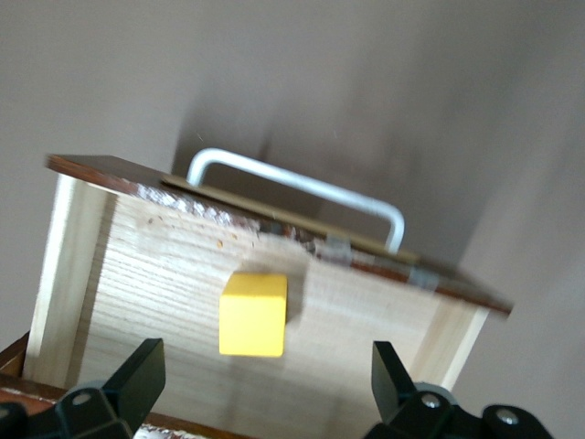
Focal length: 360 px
finger-to-block at column 253, row 314 gap: 10.1 cm
